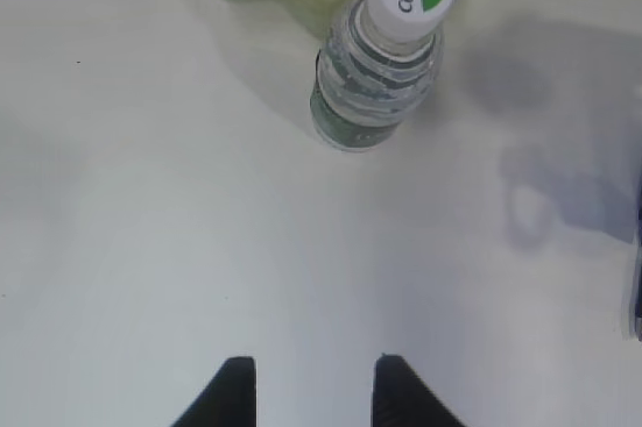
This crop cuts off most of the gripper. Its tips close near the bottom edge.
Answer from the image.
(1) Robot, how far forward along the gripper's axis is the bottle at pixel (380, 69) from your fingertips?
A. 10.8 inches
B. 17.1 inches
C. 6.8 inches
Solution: C
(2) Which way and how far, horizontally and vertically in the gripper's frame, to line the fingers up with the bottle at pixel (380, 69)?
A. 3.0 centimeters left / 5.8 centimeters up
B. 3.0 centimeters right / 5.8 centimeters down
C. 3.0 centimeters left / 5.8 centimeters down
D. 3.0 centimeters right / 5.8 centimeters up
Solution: D
